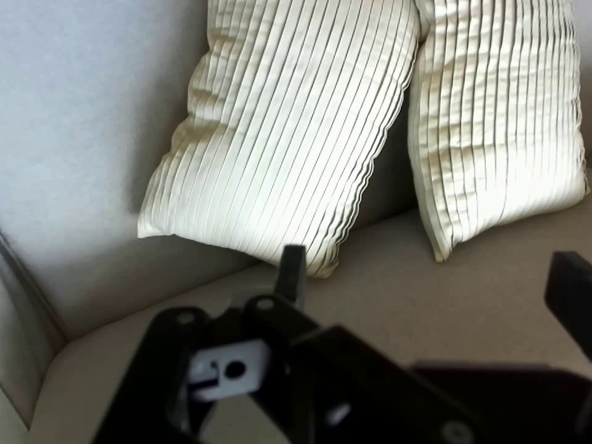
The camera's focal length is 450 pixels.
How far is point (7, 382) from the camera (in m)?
0.55
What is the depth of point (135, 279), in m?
0.68
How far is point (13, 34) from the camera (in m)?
0.54
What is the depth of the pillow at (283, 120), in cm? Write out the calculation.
Real span ≈ 24.7 cm
Opposite edges: (188, 89), (378, 152)
Span in pixels = sqrt((378 - 188)^2 + (152 - 89)^2) = 200 px
Depth = focal length * real span / span in pixels = 450 * 24.7 / 200 = 55.6 cm
